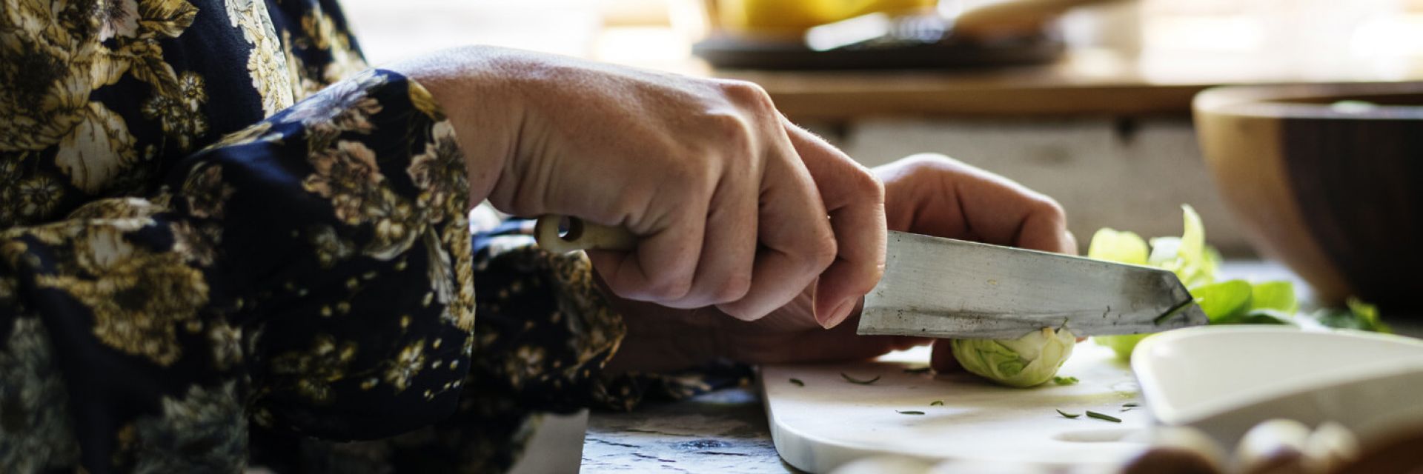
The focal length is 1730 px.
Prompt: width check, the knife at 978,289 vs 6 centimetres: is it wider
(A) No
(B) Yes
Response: A

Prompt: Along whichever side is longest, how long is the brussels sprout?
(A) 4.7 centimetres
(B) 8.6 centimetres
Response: A

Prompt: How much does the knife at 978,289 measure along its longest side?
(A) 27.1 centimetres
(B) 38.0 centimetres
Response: A

